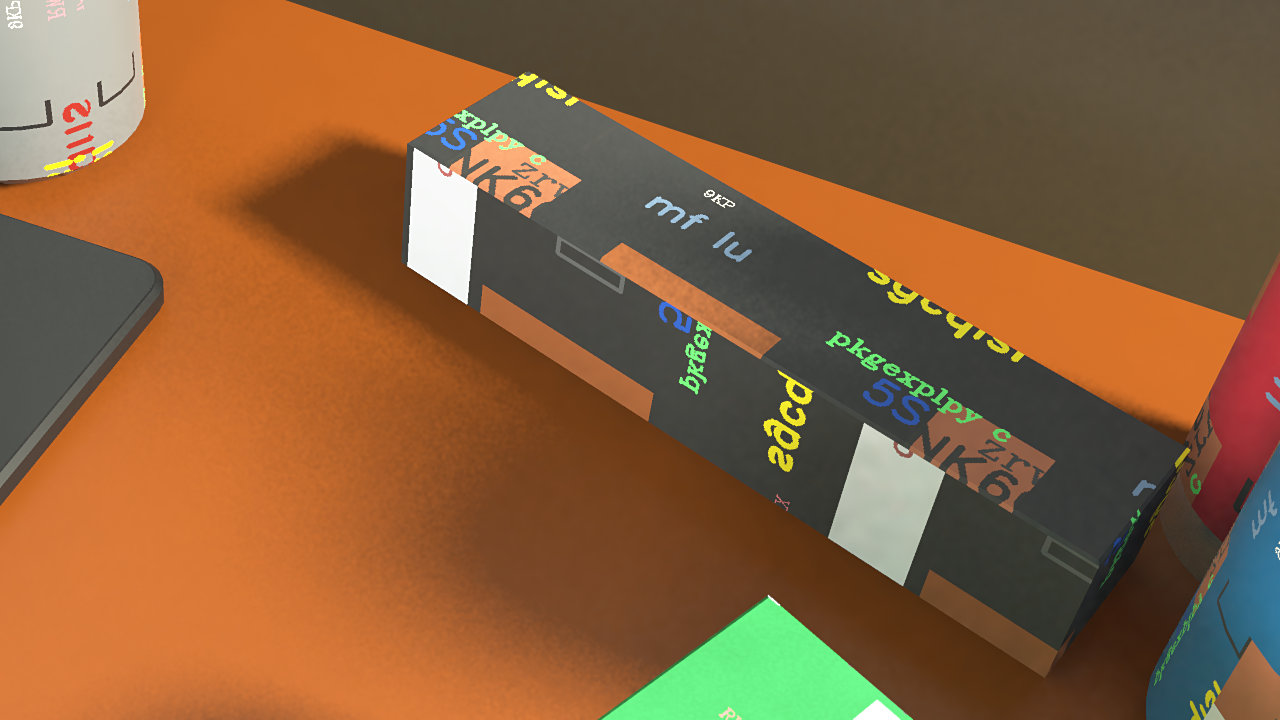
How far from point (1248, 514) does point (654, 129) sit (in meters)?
0.235

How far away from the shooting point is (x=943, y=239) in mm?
505

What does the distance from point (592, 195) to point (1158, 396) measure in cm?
16.2

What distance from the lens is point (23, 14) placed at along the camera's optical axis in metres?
0.430

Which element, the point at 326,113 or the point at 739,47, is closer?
the point at 326,113

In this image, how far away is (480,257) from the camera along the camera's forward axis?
0.444 meters

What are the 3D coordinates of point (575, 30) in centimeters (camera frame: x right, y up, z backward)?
(-2.5, 12.7, -67.8)

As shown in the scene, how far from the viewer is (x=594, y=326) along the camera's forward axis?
1.410 ft

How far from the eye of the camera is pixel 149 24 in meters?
0.530

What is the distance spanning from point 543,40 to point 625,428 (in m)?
0.291

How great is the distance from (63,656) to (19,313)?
0.321ft

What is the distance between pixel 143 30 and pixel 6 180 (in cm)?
8.5

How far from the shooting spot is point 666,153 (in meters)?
0.449

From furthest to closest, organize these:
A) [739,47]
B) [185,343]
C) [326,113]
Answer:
[739,47] → [326,113] → [185,343]

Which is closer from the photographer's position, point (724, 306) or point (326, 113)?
point (724, 306)

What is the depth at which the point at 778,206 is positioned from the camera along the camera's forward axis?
506 mm

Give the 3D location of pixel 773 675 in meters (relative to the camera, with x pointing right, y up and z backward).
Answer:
(0.022, -0.051, -0.286)

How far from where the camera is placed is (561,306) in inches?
17.08

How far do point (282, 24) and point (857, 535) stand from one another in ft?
0.823

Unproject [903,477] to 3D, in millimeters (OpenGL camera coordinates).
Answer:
(58, -26, -390)

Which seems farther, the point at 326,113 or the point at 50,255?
the point at 326,113

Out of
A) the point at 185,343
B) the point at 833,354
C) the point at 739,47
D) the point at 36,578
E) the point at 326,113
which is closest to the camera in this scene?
the point at 36,578

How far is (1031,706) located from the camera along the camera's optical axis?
0.389m
